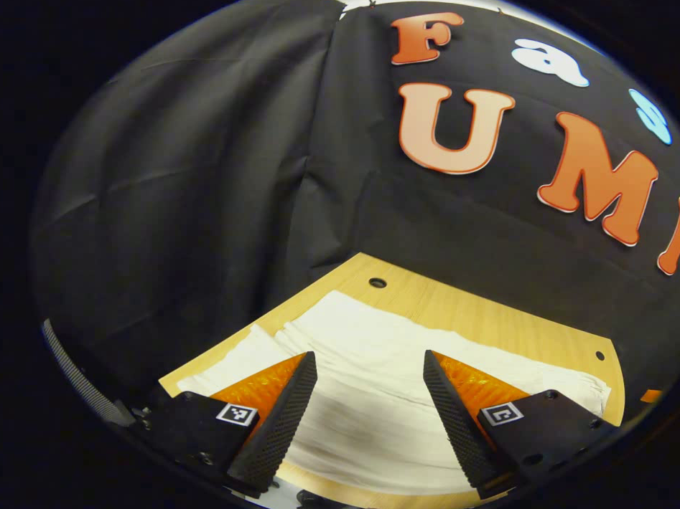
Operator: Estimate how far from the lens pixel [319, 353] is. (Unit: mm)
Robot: 422 millimetres
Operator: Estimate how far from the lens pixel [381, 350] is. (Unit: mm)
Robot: 441 millimetres
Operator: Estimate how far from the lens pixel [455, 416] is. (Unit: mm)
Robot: 69 millimetres
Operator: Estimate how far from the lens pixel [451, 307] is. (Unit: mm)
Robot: 614 millimetres
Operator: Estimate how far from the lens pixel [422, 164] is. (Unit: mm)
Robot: 573 millimetres
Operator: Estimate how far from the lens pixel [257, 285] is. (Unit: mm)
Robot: 851 millimetres
